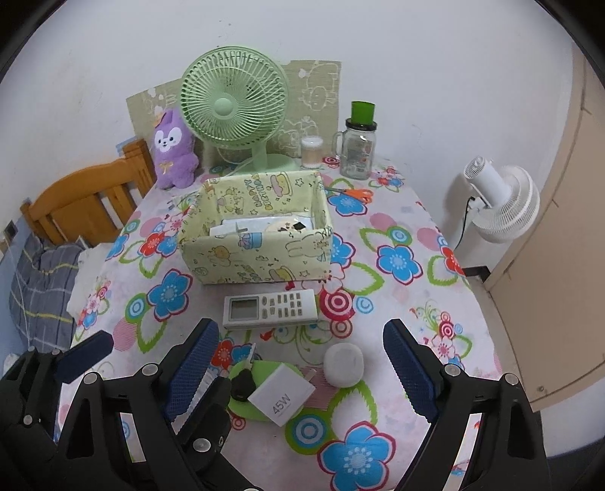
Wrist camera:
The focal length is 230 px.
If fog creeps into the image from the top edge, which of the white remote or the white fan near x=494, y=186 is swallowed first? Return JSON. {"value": "the white fan"}
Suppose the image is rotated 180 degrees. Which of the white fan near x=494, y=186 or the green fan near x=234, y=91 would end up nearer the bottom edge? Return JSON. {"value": "the green fan"}
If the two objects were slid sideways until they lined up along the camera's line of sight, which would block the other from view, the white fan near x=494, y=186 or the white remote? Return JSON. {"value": "the white remote"}
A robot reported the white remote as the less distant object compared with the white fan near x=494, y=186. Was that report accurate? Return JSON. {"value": "yes"}
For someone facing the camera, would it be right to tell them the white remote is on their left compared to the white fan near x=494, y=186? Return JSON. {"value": "no"}
